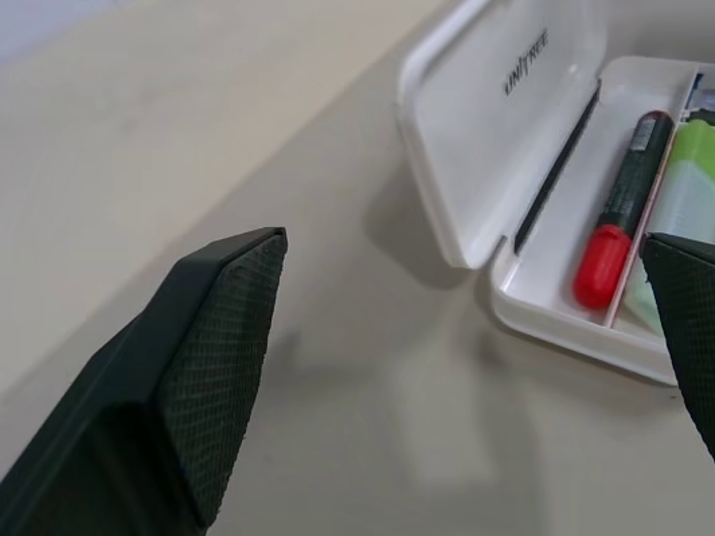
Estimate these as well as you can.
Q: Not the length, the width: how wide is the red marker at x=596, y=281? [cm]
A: about 1.4 cm
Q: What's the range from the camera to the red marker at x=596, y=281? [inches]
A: about 7.7 in
